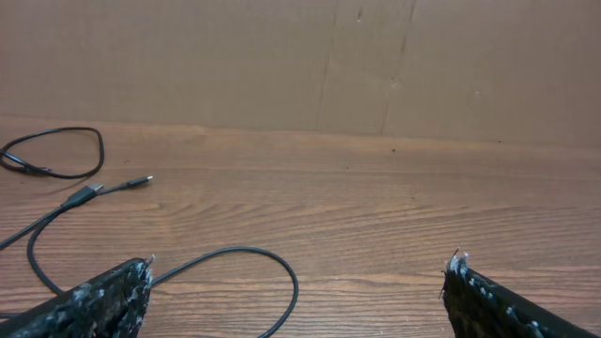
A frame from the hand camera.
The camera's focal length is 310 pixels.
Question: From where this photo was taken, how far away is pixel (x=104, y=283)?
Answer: It's roughly 7.5 centimetres from the lens.

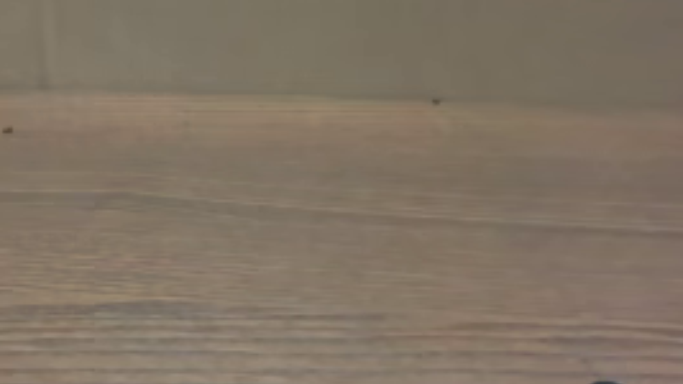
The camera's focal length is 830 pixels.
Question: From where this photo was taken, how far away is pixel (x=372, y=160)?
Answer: It's roughly 55.7 centimetres from the lens.

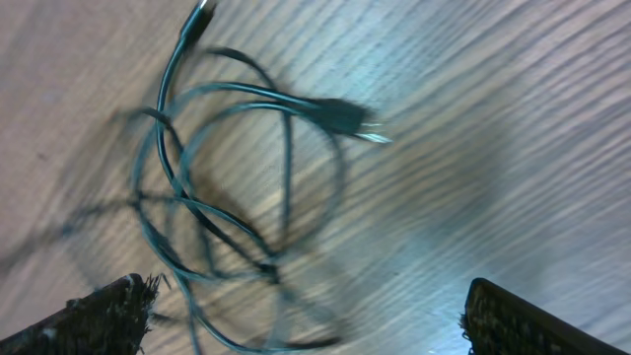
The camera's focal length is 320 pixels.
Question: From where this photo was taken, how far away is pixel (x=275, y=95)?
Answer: It's roughly 19.8 centimetres from the lens.

